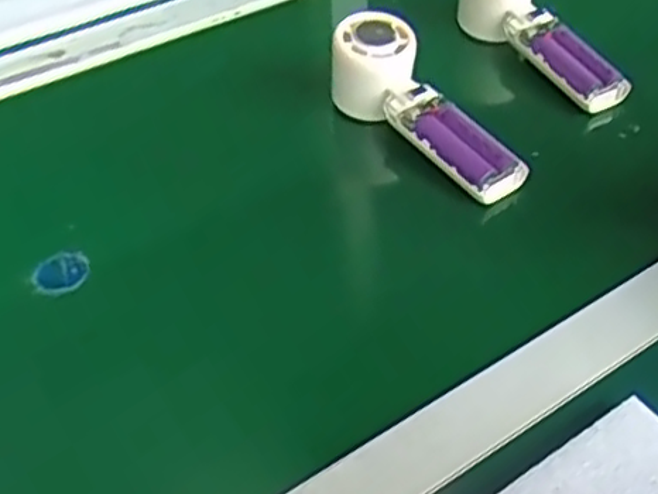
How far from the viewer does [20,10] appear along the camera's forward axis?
0.73 m

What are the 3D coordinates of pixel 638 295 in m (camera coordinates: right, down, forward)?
(0.179, 0.028, 0.491)

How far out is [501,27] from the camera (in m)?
0.67

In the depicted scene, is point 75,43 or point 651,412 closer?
point 651,412

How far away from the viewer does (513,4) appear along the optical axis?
0.67m

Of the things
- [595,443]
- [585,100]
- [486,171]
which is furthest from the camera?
[585,100]

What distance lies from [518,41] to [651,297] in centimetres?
25.0

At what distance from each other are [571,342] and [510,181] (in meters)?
0.13

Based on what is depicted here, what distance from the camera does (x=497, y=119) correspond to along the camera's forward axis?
727 mm

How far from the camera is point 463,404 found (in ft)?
1.44

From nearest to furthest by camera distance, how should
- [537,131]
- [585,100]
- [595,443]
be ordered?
[595,443], [585,100], [537,131]

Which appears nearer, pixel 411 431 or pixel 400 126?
pixel 411 431

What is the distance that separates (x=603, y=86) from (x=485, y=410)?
291 mm

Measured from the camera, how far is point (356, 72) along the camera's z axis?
0.60 m

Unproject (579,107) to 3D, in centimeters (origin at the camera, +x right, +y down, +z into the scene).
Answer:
(18.1, -10.1, 62.1)

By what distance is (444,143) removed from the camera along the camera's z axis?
1.854 ft

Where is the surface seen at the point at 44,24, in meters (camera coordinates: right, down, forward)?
(-0.223, -0.175, 0.721)

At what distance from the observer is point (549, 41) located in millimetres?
638

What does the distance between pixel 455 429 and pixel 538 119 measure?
325 mm

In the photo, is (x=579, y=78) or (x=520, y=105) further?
(x=520, y=105)

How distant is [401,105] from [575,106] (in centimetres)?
13.5

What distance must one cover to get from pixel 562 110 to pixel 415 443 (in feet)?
1.06

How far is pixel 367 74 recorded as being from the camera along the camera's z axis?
593mm
